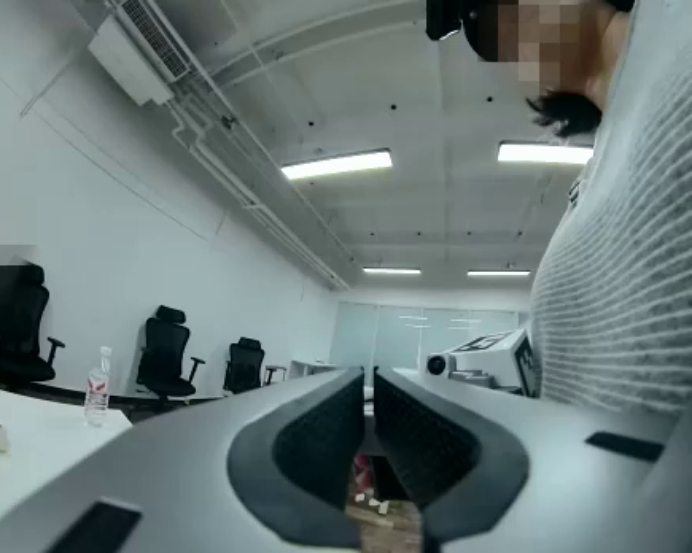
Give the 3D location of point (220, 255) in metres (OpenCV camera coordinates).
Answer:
(-1.766, -0.273, 3.178)

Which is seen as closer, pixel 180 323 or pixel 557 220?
pixel 180 323

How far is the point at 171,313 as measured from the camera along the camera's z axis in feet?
8.036

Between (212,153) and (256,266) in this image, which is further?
(256,266)

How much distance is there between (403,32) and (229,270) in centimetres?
353.2

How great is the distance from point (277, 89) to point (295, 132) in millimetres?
688

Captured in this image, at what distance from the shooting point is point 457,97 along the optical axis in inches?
73.32

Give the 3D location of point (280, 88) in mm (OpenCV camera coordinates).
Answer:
(-768, -2046, 2132)

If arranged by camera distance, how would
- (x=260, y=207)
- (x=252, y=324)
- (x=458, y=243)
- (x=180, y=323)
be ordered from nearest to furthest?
1. (x=180, y=323)
2. (x=260, y=207)
3. (x=252, y=324)
4. (x=458, y=243)

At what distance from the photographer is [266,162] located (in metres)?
3.008

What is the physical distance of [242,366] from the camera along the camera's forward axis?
3231mm

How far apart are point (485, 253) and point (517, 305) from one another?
141.3 centimetres

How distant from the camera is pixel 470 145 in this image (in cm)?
238.8

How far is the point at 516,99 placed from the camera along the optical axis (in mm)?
1651

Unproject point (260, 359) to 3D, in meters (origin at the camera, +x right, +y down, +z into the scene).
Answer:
(-1.264, 1.236, 3.402)

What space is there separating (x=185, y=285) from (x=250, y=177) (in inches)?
70.38

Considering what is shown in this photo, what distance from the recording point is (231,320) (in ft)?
11.245

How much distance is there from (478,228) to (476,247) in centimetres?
53.0

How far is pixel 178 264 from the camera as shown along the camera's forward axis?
8.577 feet

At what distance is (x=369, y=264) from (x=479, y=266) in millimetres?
2665

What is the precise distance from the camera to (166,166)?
7.417 feet

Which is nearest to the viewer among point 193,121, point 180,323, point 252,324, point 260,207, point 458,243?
point 193,121

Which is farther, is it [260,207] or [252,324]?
[252,324]
